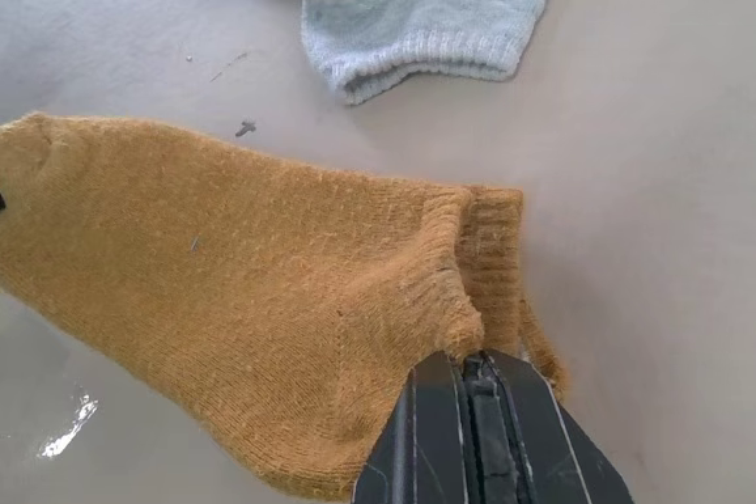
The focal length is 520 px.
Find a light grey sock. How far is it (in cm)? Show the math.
Position in the image: (364, 45)
Edge pixels: (308, 52), (522, 52)
Apparent size = 522 - 308 = 214 px
True size: about 8.2 cm
Distance = focal length * true size / apparent size = 520 * 8.2 / 214 = 19.9 cm
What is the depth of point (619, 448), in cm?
13.7
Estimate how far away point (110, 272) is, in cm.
14.9
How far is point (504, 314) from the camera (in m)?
0.12
